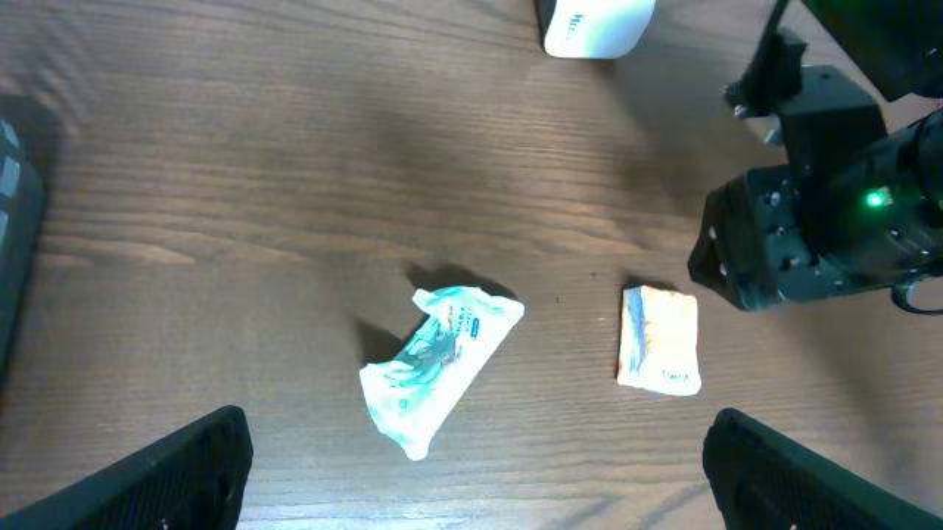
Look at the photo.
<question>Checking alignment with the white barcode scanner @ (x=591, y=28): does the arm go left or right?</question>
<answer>right</answer>
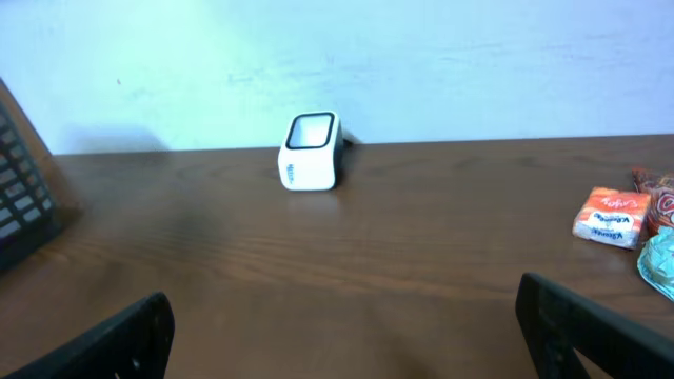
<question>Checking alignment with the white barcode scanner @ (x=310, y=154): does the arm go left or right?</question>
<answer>left</answer>
